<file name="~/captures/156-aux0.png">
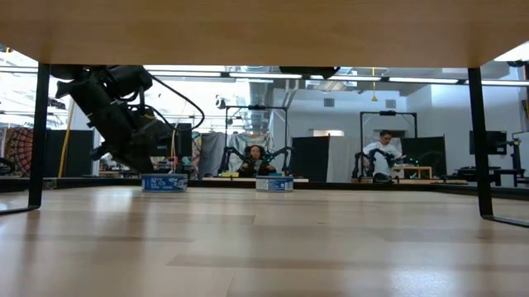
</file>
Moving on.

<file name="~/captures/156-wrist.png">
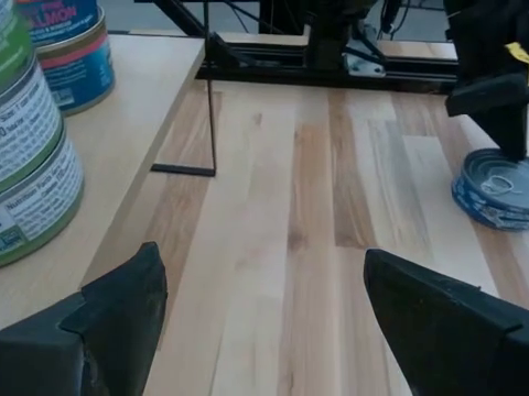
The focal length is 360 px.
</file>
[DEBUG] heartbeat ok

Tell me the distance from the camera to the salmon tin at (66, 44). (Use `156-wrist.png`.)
0.187 m
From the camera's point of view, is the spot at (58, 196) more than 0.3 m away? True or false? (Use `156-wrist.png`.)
false
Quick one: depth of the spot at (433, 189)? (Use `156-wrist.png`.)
0.389 m
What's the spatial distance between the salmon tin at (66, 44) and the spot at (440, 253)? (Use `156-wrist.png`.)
0.329 m
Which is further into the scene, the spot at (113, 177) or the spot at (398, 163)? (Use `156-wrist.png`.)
the spot at (398, 163)
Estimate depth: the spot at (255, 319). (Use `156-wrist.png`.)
0.279 m
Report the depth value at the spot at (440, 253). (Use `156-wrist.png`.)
0.331 m
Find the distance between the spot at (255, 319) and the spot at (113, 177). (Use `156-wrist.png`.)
0.162 m
